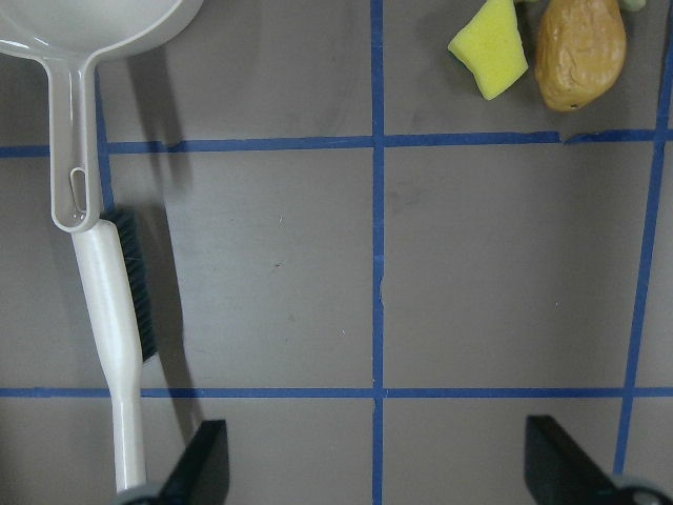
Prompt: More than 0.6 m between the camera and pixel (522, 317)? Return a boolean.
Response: False

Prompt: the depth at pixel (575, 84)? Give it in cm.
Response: About 35.4 cm

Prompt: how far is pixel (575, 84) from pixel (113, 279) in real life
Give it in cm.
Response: About 38.6 cm

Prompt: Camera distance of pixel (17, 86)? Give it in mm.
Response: About 423 mm

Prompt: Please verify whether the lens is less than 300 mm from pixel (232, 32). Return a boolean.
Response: False

